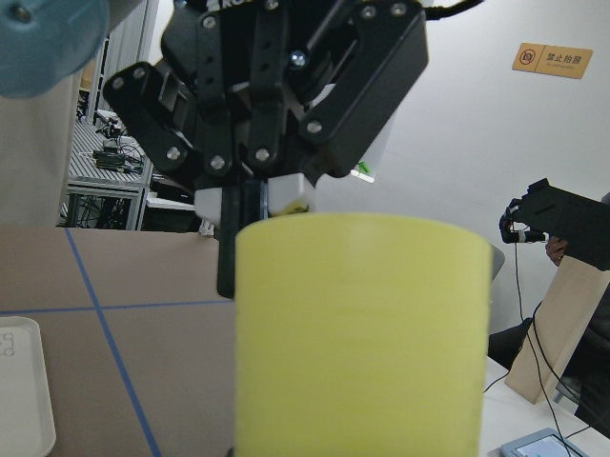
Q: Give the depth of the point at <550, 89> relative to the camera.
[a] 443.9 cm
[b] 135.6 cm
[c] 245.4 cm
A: [c] 245.4 cm
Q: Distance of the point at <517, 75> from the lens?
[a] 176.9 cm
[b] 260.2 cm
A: [b] 260.2 cm
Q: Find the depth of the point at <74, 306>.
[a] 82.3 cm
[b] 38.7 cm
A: [a] 82.3 cm
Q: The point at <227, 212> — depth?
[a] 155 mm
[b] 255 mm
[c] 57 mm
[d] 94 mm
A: [a] 155 mm
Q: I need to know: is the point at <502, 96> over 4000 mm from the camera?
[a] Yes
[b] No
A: [b] No
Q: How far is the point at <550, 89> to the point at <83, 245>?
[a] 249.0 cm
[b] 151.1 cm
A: [a] 249.0 cm
